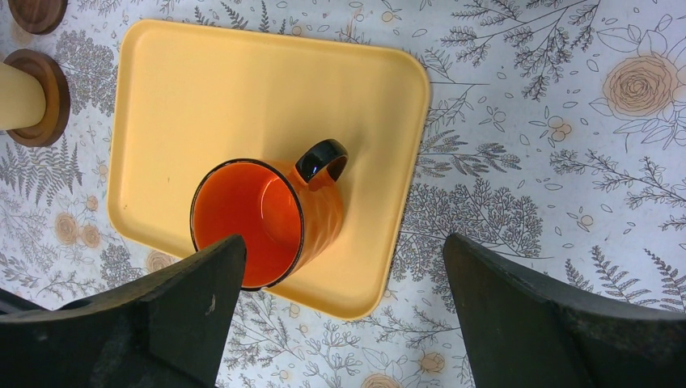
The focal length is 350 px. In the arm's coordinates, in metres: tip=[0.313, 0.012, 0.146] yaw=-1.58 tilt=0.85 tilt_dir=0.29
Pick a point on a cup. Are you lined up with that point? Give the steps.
Cup: pixel (268, 201)
Where the gripper would land, going straight down: (401, 208)
Offset right in the picture ≈ -0.108 m
Offset up in the picture ≈ 0.004 m
Picture right, in the arm's axes = (cos(yaw), sin(yaw)) = (cos(-1.58), sin(-1.58)) = (-0.009, -1.000)
Picture up, in the arm's axes = (-sin(yaw), cos(yaw)) = (1.000, -0.009)
Move = offset right × picture right + offset up × picture up = -0.108 × (-0.009, -1.000) + 0.004 × (1.000, -0.009) = (0.005, 0.108) m
New position = tip + move = (0.313, 0.012) + (0.005, 0.108) = (0.318, 0.120) m
Length of the move = √(0.005² + 0.108²) = 0.108 m
Lined up (within 0.02 m)? 0.108 ≥ 0.02, so no
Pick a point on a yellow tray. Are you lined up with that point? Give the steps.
Yellow tray: pixel (230, 93)
Where the gripper would land, going straight down: (401, 208)
Offset right in the picture ≈ -0.159 m
Offset up in the picture ≈ 0.102 m
Picture right, in the arm's axes = (cos(yaw), sin(yaw)) = (cos(-1.58), sin(-1.58)) = (-0.009, -1.000)
Picture up, in the arm's axes = (-sin(yaw), cos(yaw)) = (1.000, -0.009)
Move = offset right × picture right + offset up × picture up = -0.159 × (-0.009, -1.000) + 0.102 × (1.000, -0.009) = (0.103, 0.158) m
New position = tip + move = (0.313, 0.012) + (0.103, 0.158) = (0.416, 0.170) m
Length of the move = √(0.103² + 0.158²) = 0.189 m
Lined up (within 0.02 m)? 0.189 ≥ 0.02, so no
